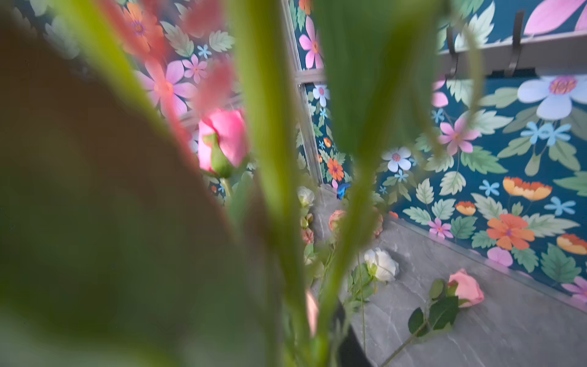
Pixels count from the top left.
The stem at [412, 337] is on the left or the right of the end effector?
right
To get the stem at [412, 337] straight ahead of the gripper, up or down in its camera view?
down
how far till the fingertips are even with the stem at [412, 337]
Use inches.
5.8
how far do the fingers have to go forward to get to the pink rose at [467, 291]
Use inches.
7.7
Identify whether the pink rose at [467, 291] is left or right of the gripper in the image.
right
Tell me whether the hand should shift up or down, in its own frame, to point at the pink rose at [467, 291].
down
